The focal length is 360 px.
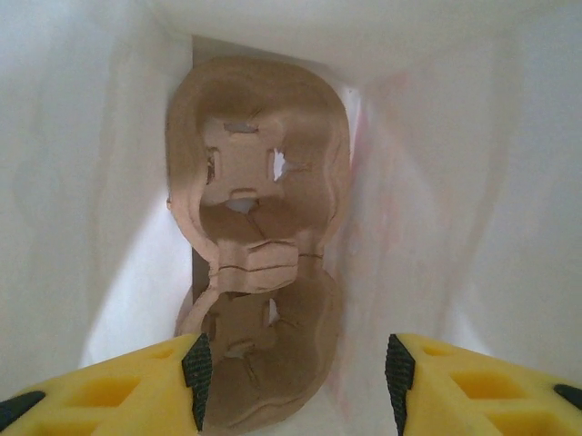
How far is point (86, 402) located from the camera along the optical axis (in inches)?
2.52

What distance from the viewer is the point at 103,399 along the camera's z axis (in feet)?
0.226

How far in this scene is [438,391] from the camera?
6.2 centimetres

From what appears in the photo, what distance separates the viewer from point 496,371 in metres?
0.069

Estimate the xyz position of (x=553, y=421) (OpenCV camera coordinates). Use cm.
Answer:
(4.1, 3.2, 5.6)

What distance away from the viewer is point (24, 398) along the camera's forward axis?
0.062 m

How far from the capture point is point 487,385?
7.0cm

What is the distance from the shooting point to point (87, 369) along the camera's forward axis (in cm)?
7.1

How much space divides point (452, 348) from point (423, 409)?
1.6 cm

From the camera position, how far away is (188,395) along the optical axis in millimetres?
77

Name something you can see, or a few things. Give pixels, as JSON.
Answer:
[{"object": "brown pulp cup carrier", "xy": [259, 227]}]

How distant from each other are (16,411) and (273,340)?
0.688 feet

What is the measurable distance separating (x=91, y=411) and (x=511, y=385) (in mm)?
74

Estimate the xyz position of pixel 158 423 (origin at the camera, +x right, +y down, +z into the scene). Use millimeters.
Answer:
(-23, 36, 62)
